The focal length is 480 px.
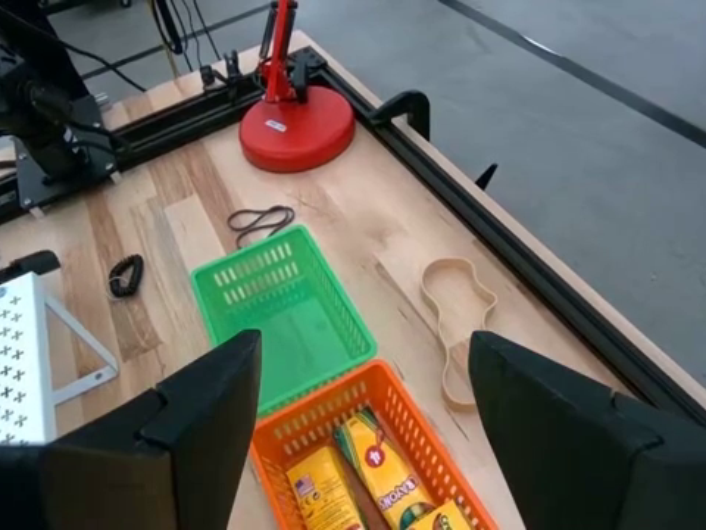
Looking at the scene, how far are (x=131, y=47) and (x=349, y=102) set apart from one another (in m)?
2.66

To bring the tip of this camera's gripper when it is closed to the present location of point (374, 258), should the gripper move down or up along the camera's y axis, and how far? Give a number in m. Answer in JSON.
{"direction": "up", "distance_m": 0.026}

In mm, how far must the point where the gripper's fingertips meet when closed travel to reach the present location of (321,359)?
311

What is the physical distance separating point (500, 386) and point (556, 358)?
1.116 feet

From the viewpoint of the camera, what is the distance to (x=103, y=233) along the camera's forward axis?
54.7 centimetres

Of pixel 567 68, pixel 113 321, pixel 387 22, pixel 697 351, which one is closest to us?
pixel 113 321

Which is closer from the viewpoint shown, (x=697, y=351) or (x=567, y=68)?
(x=697, y=351)

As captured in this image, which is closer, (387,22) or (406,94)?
(406,94)

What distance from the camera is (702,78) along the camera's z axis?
2.00 meters

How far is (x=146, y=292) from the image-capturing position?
19.09 inches

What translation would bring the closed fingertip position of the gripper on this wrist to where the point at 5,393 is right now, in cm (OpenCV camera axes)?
(-21.3, 5.8, 16.2)

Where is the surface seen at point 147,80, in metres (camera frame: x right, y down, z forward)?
(-1.065, -0.958, 2.407)

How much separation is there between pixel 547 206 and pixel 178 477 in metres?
1.75

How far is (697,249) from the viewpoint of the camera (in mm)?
1491

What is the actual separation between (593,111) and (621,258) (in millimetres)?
749

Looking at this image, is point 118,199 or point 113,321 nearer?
point 113,321

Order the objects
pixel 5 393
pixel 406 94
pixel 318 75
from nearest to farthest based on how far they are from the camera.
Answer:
pixel 5 393 < pixel 406 94 < pixel 318 75

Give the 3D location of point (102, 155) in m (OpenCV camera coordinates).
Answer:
(-0.327, -0.143, 0.600)

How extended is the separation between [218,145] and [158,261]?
0.20m

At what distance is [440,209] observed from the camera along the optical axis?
0.51 meters

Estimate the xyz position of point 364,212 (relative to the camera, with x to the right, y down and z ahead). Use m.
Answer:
(0.011, -0.057, 0.522)

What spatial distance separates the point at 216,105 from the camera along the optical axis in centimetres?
67.2

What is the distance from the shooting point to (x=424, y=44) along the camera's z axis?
2396 millimetres

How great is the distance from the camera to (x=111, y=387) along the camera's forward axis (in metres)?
0.42

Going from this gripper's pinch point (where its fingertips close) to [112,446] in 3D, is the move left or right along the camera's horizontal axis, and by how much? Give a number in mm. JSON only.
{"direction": "left", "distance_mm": 32}

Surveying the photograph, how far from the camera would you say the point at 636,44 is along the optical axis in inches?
86.50

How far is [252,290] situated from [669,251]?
148.4cm
